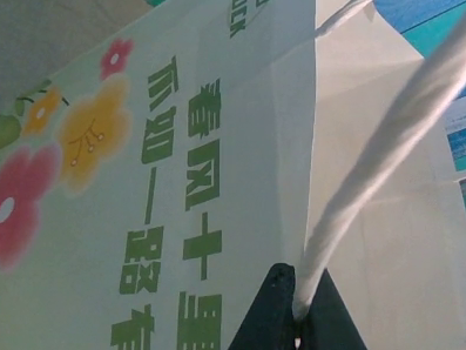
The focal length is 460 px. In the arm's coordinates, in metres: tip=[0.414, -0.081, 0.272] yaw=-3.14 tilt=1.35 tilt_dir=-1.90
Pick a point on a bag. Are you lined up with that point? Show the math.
Bag: pixel (113, 217)
Going straight down, the gripper lands: left of the image
Error right in the image: about -0.002 m
Error up in the image: about 0.039 m
Image right, in the arm's axes = (cos(yaw), sin(yaw)) = (cos(-3.14), sin(-3.14)) = (-1.000, -0.002)
Image up, in the arm's axes = (-sin(yaw), cos(yaw)) = (0.002, -1.000)
Move = error right * image right + error up * image up = -0.002 * (-1.000, -0.002) + 0.039 * (0.002, -1.000) = (0.002, -0.039) m
Target = tip + move = (0.414, -0.081) + (0.002, -0.039) = (0.416, -0.120) m
Length of the move = sqrt(0.002^2 + (-0.039)^2) = 0.039 m
Lined up (within 0.02 m)? 0.039 >= 0.02, so no
